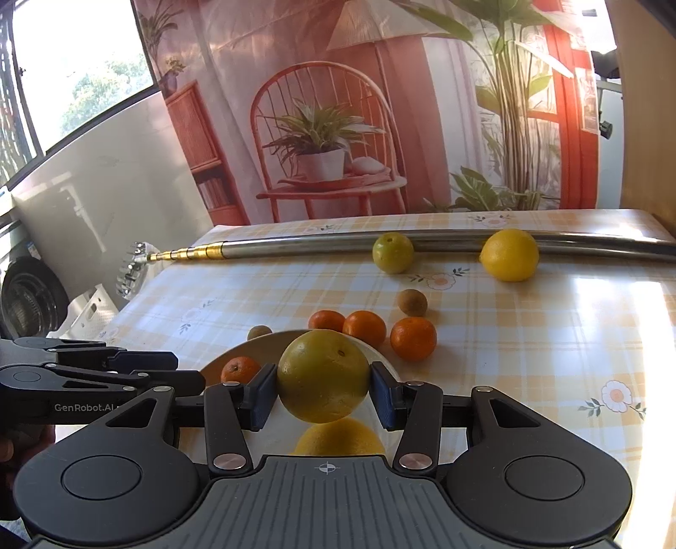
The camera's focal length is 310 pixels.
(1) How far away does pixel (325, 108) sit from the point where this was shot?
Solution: 69.1 centimetres
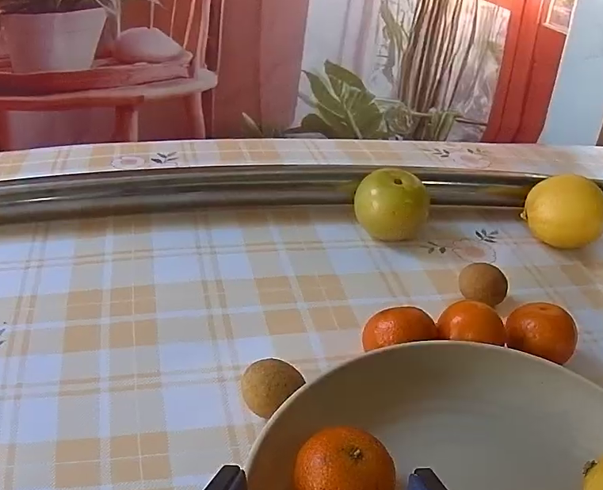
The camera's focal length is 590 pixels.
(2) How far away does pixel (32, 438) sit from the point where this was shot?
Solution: 22.8 centimetres
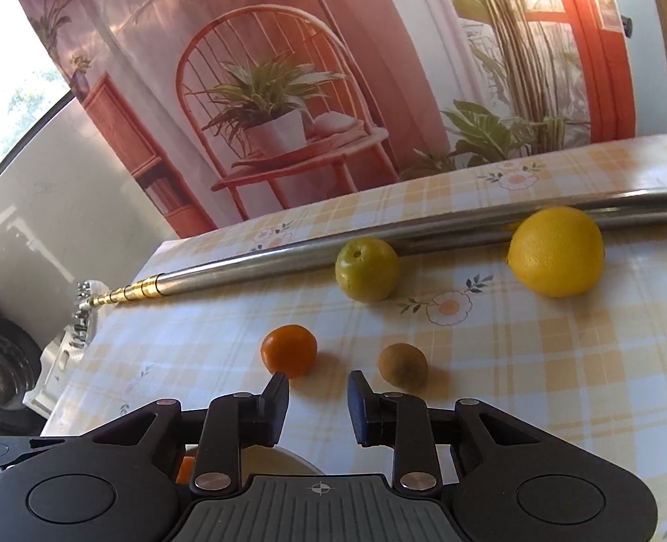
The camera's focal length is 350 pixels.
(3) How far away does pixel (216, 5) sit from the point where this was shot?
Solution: 49.5 centimetres
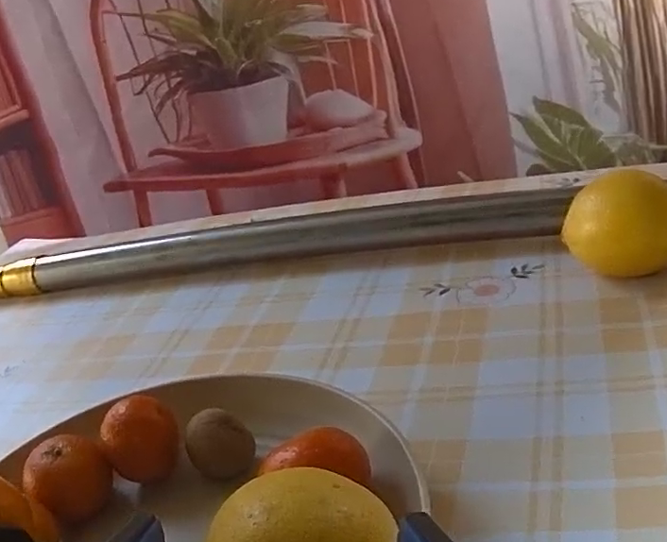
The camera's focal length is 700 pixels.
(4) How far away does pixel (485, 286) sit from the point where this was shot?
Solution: 37.3 centimetres
